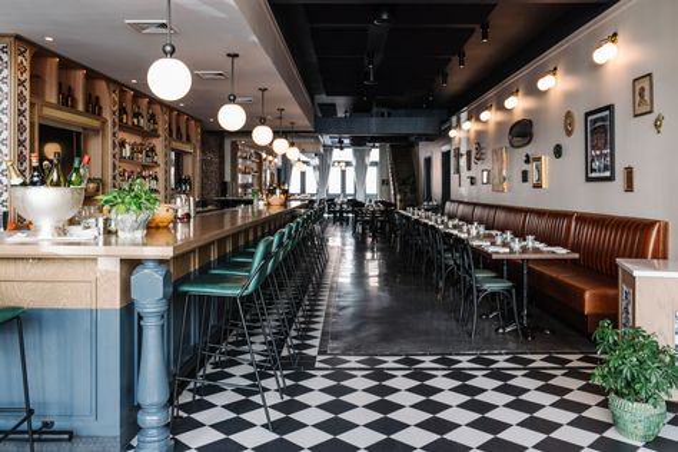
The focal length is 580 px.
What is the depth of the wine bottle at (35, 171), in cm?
339.5
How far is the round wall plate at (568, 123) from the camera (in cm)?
715.6
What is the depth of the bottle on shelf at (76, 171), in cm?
360.9
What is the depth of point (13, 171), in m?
3.402
